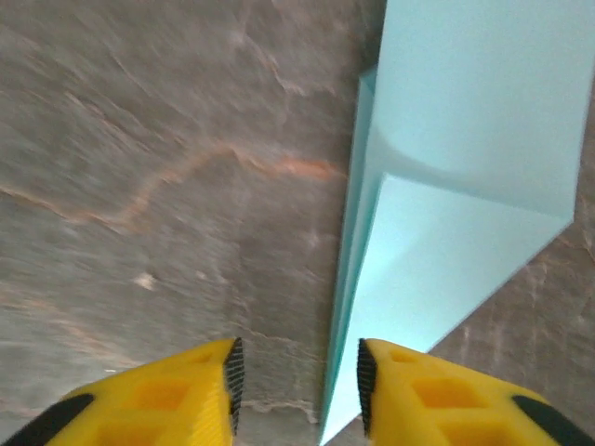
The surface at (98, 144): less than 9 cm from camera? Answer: nope
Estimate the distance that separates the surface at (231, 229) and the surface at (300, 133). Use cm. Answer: About 4.3 cm, straight-line.
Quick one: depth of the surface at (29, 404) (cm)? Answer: Maybe 11.5 cm.
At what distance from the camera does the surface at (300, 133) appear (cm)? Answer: 13.4 cm.
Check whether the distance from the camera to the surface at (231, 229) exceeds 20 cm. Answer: nope
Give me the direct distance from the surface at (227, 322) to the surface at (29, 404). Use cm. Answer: That's roughly 6.6 cm.
